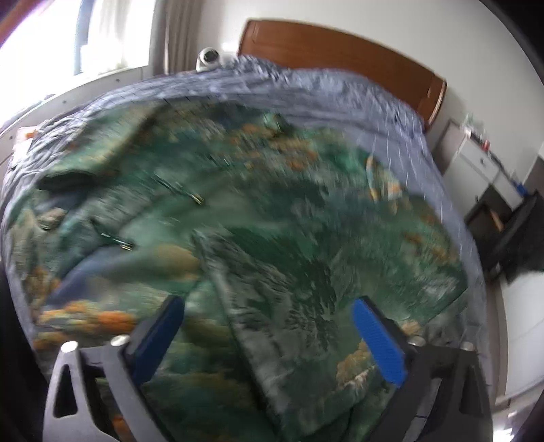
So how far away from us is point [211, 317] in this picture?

4.6 inches.

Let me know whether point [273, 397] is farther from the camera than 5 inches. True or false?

false

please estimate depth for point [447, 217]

Its depth is about 13.2 inches.

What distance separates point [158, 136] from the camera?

The depth is 12.8 inches.

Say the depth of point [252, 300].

Its depth is about 4.5 inches.

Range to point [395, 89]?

Estimated at 44.4 inches.

